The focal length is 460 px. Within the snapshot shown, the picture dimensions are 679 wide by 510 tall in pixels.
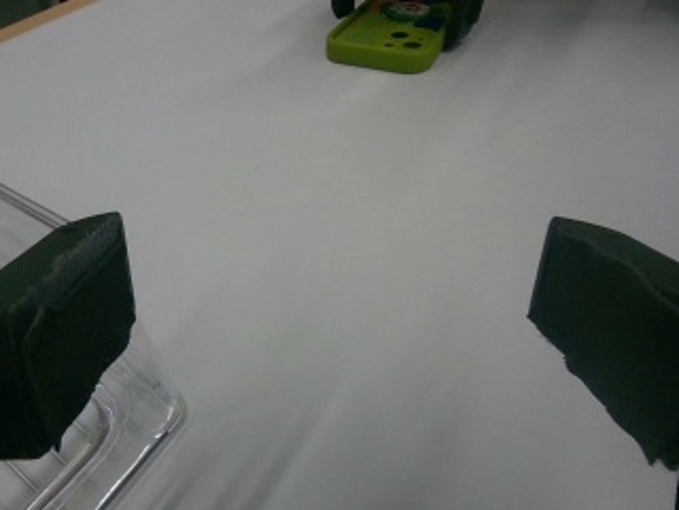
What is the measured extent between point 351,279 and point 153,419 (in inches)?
3.58

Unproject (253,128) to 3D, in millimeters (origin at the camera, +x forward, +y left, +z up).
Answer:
(270, 51, 75)

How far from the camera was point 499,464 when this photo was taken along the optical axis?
0.142 meters

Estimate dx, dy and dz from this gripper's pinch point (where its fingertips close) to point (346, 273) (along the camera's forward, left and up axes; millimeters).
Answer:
(82, -3, -5)

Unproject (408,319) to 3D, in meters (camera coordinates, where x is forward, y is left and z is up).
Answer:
(0.178, -0.026, -0.025)

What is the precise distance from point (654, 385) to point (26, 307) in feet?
0.306

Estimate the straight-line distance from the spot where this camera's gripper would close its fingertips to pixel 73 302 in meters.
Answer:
0.060

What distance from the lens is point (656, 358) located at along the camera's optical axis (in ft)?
0.242

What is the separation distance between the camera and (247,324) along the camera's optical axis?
0.176 m

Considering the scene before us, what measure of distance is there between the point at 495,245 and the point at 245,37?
0.272 metres

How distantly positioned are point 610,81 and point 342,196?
197 mm

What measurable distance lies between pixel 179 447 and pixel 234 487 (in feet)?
0.075

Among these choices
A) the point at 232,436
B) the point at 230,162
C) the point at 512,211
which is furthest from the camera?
the point at 230,162

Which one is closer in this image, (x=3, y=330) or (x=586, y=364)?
(x=3, y=330)

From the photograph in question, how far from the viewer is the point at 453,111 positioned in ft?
0.913

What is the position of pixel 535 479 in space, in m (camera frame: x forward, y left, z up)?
(0.139, -0.057, -0.065)

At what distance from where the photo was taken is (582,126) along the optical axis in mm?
266

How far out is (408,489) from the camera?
13.7 cm

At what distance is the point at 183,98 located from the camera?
0.298 m

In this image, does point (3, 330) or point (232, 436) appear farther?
point (232, 436)

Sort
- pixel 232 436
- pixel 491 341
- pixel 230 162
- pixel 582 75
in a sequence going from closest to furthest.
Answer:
pixel 232 436
pixel 491 341
pixel 230 162
pixel 582 75

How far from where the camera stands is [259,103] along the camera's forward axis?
0.291 metres

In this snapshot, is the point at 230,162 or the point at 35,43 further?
the point at 35,43

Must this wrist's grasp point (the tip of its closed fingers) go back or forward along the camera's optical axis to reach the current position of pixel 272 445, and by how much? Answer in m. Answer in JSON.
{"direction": "forward", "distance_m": 0.033}

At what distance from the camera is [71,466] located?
0.449 ft

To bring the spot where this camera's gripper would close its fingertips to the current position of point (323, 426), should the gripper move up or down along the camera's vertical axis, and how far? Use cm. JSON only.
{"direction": "down", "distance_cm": 5.3}

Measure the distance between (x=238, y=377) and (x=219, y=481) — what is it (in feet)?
0.115
